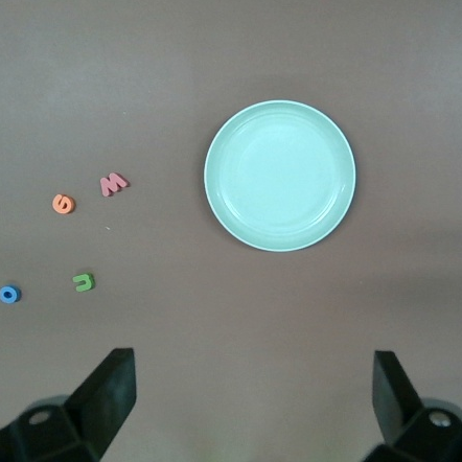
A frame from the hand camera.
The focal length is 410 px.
| tool-frame planar gripper move to the blue plate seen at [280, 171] (meters) | right: 0.009; up: 0.070 |
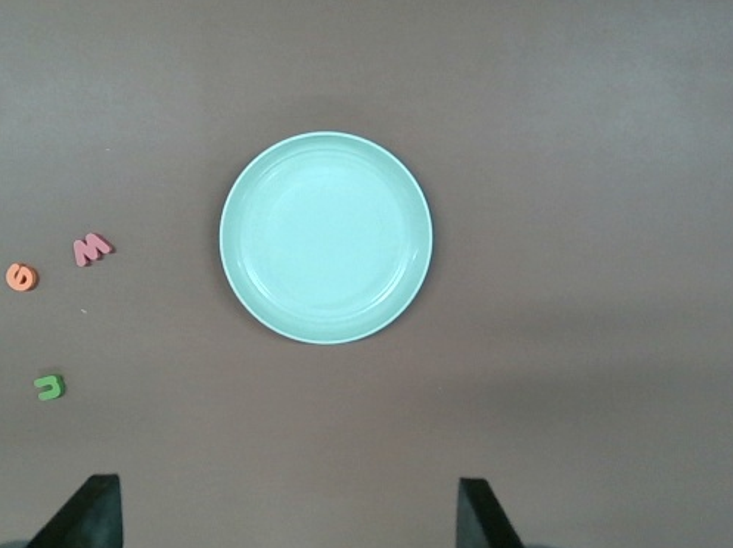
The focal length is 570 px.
| tool-frame planar gripper move to the blue plate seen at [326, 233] (meters) | right: 0.009; up: 0.063 |
